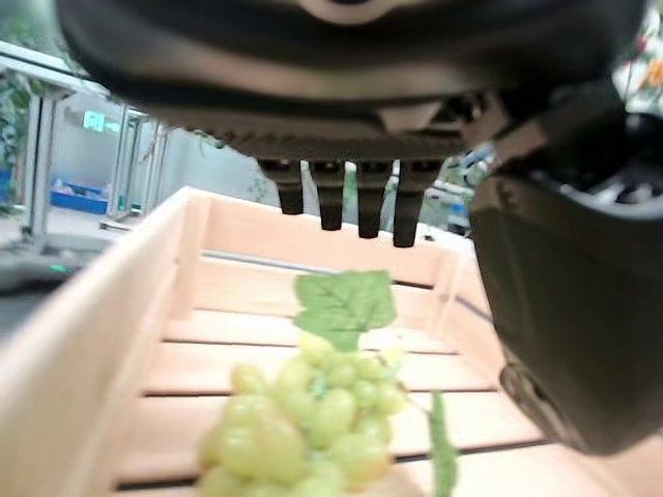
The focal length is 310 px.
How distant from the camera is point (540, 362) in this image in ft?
0.254

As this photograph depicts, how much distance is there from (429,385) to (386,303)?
0.356 ft

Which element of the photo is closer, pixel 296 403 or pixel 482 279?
pixel 482 279

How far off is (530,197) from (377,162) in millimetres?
36

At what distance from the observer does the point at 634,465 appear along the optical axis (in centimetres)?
20.4

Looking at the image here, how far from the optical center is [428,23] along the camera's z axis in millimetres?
45

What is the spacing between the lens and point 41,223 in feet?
2.665

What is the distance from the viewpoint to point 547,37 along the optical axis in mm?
44

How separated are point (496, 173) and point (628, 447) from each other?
0.258ft

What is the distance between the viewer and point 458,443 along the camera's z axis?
0.723ft

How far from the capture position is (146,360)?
0.212m

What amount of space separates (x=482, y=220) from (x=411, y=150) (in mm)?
27

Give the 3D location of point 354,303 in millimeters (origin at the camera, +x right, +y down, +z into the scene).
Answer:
(5, 33, 219)

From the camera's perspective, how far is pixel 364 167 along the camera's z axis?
0.281ft

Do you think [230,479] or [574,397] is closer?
[574,397]

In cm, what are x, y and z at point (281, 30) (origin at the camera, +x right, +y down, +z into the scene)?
(-0.9, -3.2, 4.5)

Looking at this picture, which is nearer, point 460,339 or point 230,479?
point 230,479

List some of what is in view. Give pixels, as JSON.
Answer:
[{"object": "green grapes", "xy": [310, 413]}]
